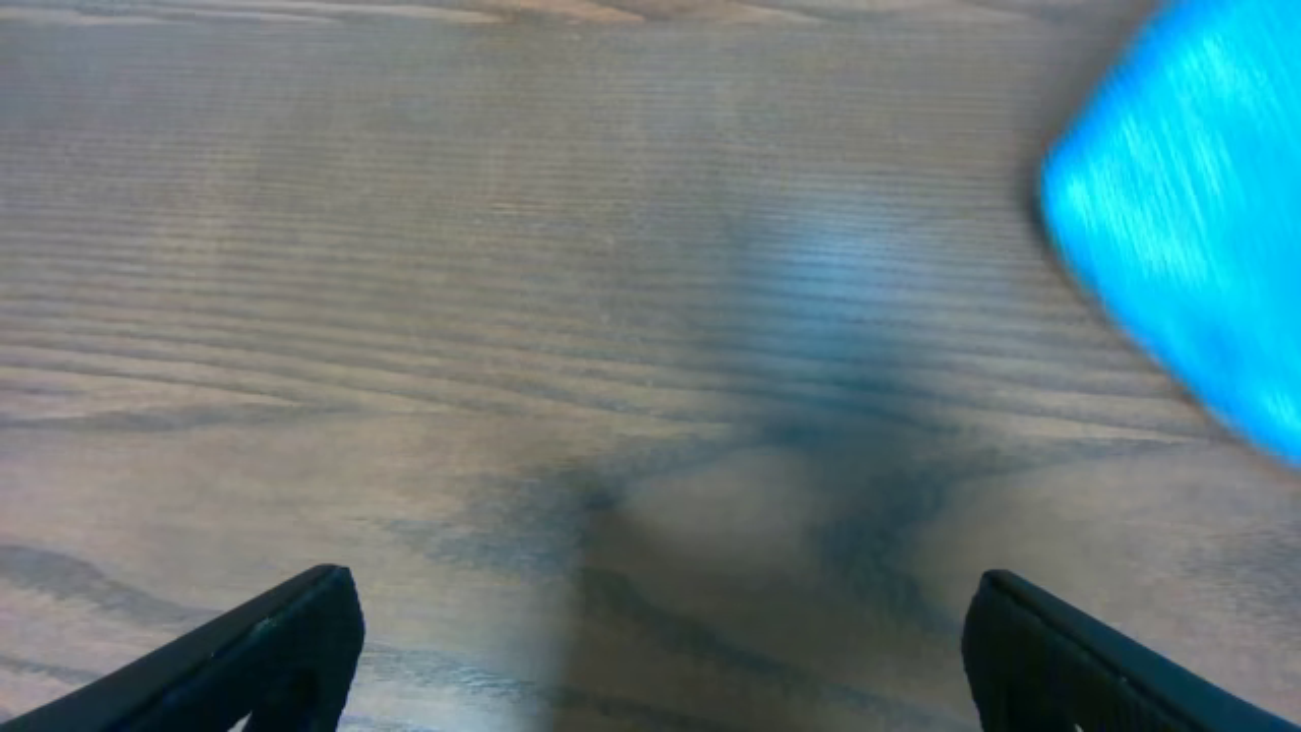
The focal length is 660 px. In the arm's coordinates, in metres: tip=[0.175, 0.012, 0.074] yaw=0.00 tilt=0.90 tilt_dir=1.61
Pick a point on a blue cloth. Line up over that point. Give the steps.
Blue cloth: pixel (1171, 171)
Spot straight below the gripper: (667, 638)
Error right in the picture ~ 0.146 m
Error up in the picture ~ 0.121 m
Picture right, in the arm's axes = (cos(yaw), sin(yaw)) = (cos(0.00), sin(0.00)) = (1.000, 0.000)
Picture up, in the arm's axes = (-sin(yaw), cos(yaw)) = (0.000, 1.000)
Move = error right * picture right + error up * picture up = 0.146 * (1.000, 0.000) + 0.121 * (0.000, 1.000) = (0.146, 0.121) m
New position = tip + move = (0.175, 0.012) + (0.146, 0.121) = (0.321, 0.133) m
Distance to move = sqrt(0.146**2 + 0.121**2) = 0.190 m
Lined up to begin with (within 0.02 m)? 0.190 >= 0.02, so no
